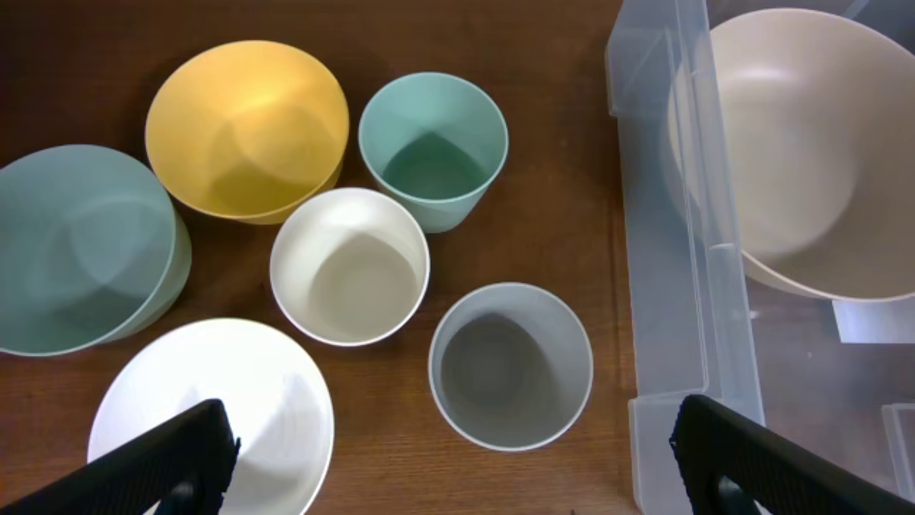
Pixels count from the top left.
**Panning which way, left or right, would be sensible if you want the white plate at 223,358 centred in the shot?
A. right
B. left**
B

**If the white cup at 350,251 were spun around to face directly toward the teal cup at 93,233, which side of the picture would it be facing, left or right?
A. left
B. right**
A

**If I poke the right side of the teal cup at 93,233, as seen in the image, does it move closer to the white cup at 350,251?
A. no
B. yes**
A

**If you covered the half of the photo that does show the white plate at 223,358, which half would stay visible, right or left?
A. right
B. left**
A

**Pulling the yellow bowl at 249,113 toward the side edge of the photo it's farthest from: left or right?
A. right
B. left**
A

